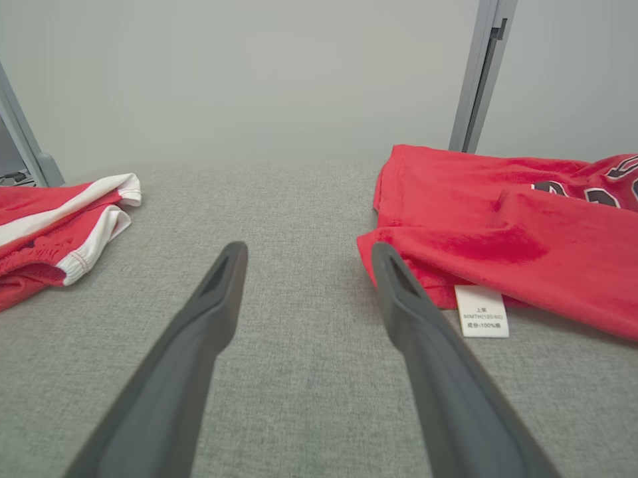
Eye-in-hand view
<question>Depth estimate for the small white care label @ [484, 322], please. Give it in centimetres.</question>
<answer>18.7 cm</answer>
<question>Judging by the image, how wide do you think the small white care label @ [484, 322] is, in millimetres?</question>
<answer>27 mm</answer>
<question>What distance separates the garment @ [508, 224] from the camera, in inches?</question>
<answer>8.5 in</answer>
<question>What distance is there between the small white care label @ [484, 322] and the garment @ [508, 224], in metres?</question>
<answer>0.072 m</answer>
